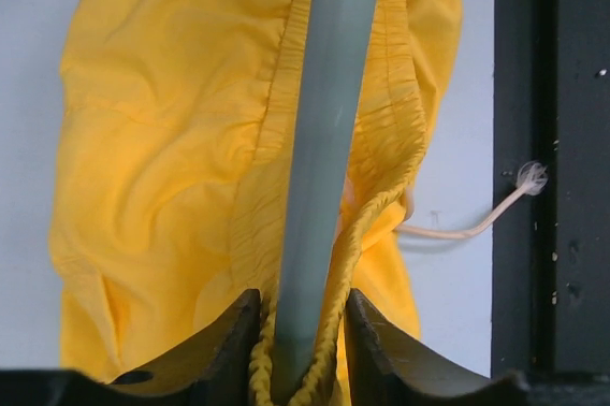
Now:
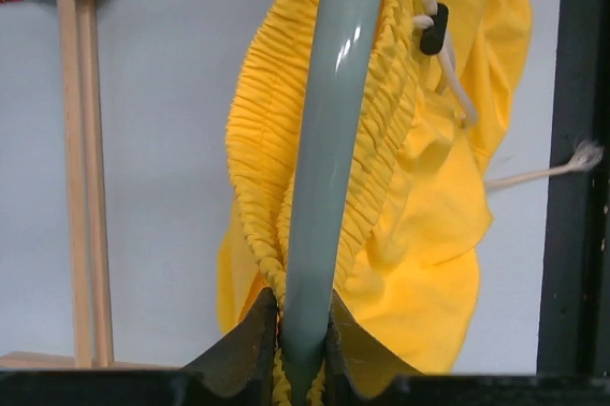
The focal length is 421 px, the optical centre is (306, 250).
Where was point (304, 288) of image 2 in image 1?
moved
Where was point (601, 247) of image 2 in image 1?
[553, 301]
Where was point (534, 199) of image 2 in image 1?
[477, 244]
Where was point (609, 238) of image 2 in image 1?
[560, 291]
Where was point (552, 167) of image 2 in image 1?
[494, 207]
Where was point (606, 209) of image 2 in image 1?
[555, 257]
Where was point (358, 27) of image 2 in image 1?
moved
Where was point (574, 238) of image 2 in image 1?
[521, 291]
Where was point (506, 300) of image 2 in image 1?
hidden
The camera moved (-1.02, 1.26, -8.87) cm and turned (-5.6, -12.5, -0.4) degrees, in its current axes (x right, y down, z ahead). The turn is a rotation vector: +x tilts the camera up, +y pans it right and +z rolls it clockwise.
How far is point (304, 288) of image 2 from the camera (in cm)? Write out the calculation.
In image 1: it moved, so can't triangulate
Depth by eye ≈ 9.4 cm
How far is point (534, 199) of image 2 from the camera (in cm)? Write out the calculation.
In image 1: (477, 244)
Lens distortion: small
Corrected for the turn = (477, 244) rotated by (5.6, 12.5, 0.4) degrees = (598, 201)
Disparity in x = 598 - 534 = 64 px
Pixels from centre = 598 - 306 = 292 px
Depth = (focal length × move right - pixels from centre × move ahead) / disparity = (421 × (-1.02) - 292 × (-8.87)) / 64 = (-429.42 - (-2590.04)) / 64 = 2160.62 / 64 = 33.8 cm
